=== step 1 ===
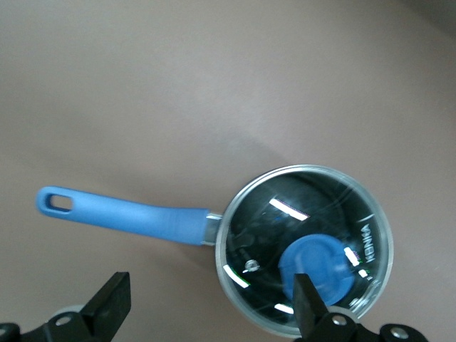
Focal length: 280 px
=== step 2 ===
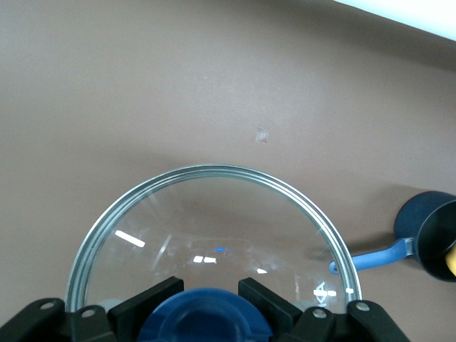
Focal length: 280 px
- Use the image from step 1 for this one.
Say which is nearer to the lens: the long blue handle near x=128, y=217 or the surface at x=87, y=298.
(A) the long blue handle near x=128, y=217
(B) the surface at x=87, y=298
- A
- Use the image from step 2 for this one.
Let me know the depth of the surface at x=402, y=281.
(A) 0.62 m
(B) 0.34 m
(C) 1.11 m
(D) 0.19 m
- A
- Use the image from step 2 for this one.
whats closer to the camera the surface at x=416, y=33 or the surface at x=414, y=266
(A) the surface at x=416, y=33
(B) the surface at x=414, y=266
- A
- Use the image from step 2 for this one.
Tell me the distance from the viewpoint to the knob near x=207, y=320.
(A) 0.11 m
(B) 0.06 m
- A
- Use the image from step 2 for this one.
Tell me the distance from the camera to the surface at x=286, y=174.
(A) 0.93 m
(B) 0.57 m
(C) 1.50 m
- B
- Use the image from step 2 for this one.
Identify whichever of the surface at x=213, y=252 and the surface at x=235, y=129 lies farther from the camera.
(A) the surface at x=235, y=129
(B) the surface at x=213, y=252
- A
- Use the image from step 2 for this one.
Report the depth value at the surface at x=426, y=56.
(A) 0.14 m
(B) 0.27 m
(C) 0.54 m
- C
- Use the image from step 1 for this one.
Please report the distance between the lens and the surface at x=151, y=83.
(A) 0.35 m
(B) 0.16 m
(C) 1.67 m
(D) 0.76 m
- A
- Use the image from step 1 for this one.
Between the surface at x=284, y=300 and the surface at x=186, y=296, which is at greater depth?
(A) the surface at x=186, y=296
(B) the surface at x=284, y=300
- A
